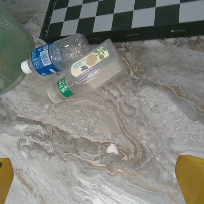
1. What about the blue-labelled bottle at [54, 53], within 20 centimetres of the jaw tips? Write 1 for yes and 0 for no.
0
